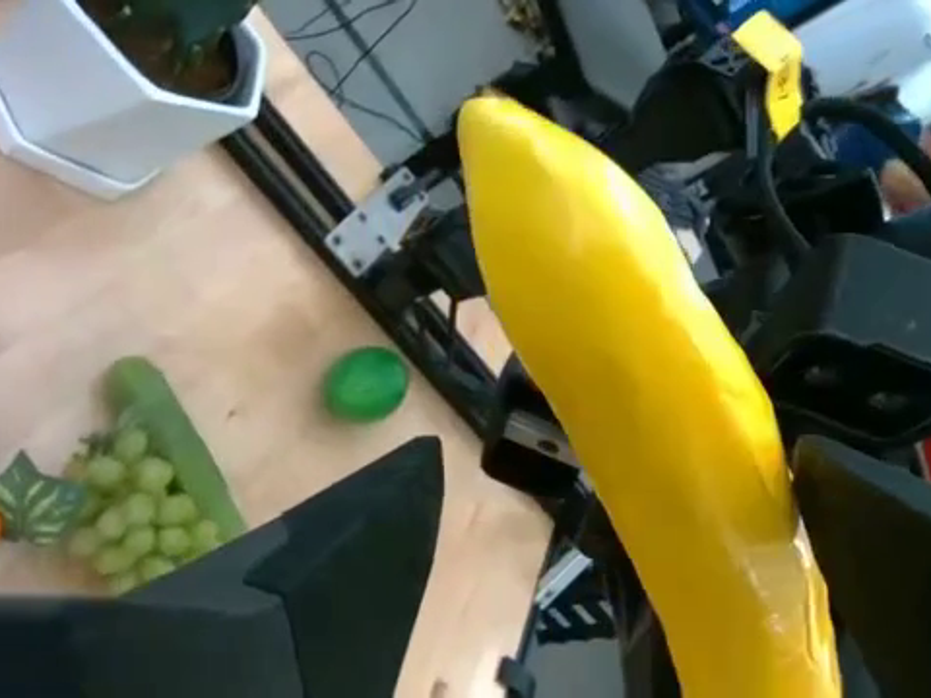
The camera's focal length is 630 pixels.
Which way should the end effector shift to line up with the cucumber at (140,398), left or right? Left, that's it.
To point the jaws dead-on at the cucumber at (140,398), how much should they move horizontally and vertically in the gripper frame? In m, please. The gripper should go 0.287 m left and 0.112 m down.
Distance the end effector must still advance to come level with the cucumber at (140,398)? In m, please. 0.279 m in the pointing direction.
